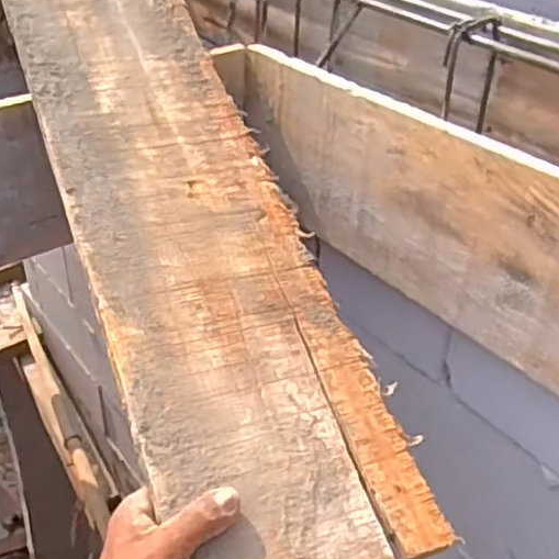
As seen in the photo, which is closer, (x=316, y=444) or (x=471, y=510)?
(x=316, y=444)

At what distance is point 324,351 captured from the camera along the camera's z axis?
0.54 m

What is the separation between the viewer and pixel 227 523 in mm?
440

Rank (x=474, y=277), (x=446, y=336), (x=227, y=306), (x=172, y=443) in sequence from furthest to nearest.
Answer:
(x=446, y=336) > (x=474, y=277) > (x=227, y=306) > (x=172, y=443)

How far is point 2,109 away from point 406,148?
370mm

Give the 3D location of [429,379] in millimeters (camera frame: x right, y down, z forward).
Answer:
(154, 102, 753)

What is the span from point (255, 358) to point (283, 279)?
7.7 centimetres

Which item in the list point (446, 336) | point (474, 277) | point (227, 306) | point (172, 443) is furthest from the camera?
point (446, 336)

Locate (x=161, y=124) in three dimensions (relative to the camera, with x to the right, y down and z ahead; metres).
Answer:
(-0.104, -0.137, 0.625)

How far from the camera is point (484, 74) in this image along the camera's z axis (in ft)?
2.11

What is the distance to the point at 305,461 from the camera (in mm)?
487

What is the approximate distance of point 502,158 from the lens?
557mm

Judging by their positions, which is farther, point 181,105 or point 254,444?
point 181,105

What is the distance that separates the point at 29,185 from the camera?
2.302 ft

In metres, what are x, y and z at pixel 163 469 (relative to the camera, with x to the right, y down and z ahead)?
(-0.074, 0.121, 0.458)

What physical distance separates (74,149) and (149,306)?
15.9 cm

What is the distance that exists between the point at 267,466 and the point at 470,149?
0.966 feet

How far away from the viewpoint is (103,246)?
1.760 ft

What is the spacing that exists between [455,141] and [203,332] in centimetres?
25.6

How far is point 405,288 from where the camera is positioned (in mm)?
697

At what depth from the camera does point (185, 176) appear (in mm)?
596

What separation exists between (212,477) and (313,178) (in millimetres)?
379

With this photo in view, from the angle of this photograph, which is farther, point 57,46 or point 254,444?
point 57,46
